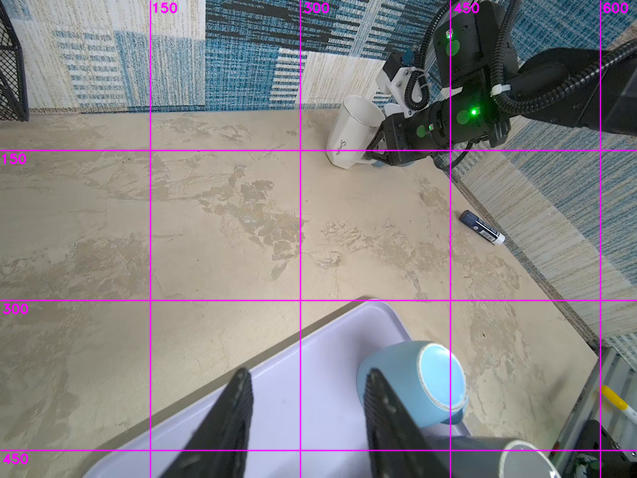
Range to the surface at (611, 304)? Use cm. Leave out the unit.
55.3

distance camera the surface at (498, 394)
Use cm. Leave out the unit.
41.2

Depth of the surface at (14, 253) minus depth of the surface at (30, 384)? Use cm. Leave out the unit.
4.2

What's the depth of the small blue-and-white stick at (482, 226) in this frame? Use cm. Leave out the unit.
59.0

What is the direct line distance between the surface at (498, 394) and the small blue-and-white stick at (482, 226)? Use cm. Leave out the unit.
31.4

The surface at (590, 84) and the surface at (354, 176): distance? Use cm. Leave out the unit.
35.7

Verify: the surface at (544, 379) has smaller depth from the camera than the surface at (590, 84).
No

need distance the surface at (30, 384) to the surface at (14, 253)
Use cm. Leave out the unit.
13.5

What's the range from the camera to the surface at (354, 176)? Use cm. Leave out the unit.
55.4

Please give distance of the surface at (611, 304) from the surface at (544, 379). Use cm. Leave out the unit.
24.8

